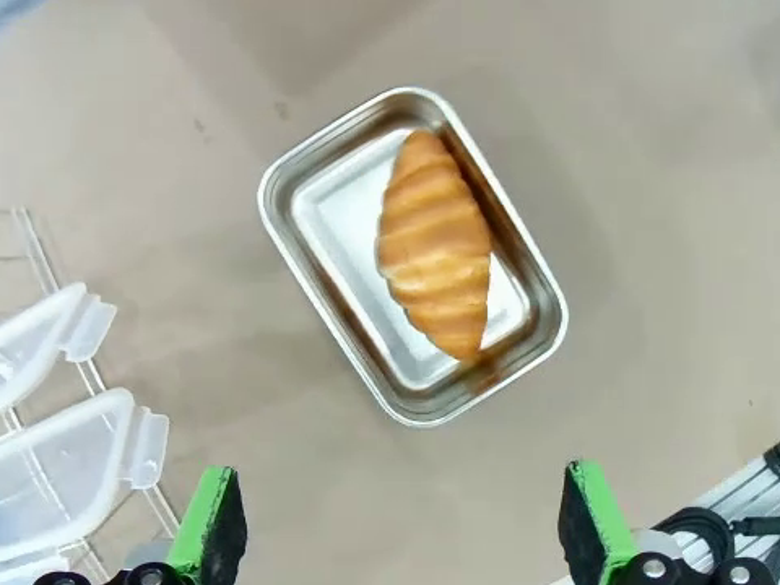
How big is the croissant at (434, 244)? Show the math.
Physical span ≈ 12.3 cm
Edges: (428, 336), (441, 142)
Span in pixels = √((441 - 428)² + (336 - 142)²) = 194 px
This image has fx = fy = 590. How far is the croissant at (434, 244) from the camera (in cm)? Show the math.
Distance = focal length × physical span / span in pixels = 590 × 12.3 / 194 = 37.4 cm
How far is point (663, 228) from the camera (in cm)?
39.1
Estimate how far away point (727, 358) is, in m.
0.40
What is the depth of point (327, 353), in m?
0.40
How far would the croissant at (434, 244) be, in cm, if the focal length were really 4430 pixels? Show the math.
Distance = focal length × physical span / span in pixels = 4430 × 12.3 / 194 = 280.9 cm
